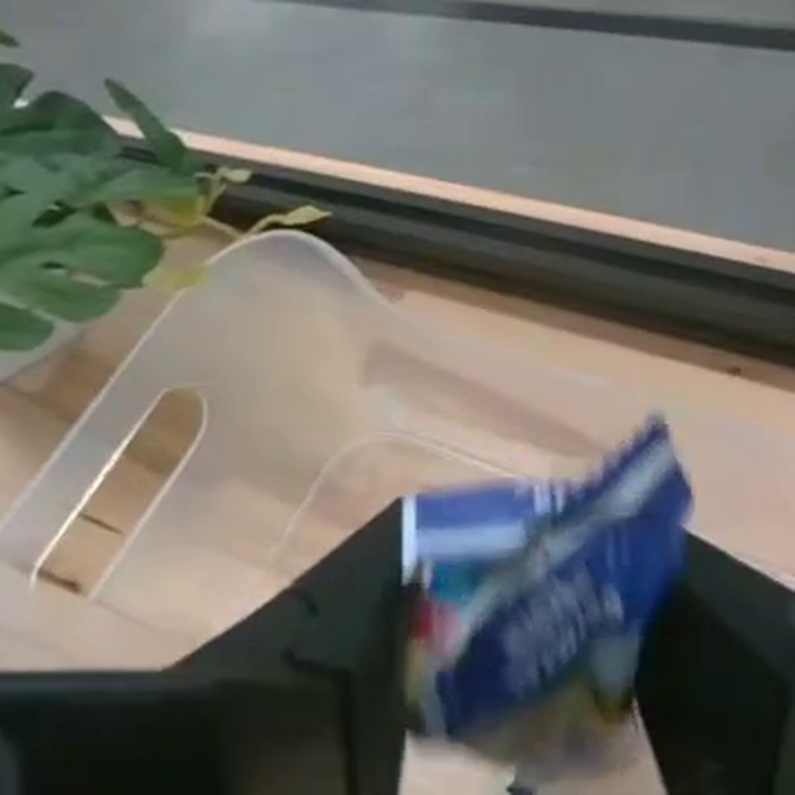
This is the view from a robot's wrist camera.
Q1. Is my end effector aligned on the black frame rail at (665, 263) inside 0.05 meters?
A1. no

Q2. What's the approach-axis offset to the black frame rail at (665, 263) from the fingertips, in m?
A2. Still 0.137 meters.

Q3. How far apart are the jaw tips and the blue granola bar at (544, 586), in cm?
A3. The fingertips are 3.3 centimeters from the blue granola bar at (544, 586).

